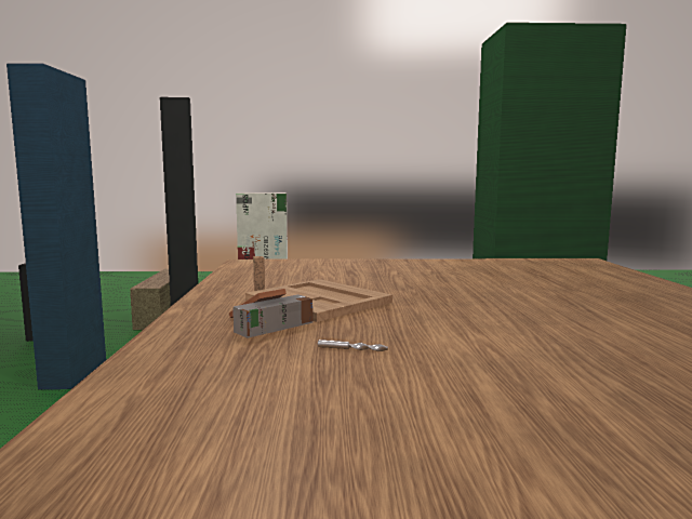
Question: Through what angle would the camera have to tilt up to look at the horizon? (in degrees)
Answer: 9

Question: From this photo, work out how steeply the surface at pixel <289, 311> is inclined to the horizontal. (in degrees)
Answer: 90

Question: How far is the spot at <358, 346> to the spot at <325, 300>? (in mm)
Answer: 199

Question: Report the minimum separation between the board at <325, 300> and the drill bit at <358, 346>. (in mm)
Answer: 96

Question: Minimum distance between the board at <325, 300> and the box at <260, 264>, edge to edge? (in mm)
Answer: 15

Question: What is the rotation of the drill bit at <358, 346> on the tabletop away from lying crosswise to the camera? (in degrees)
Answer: 12

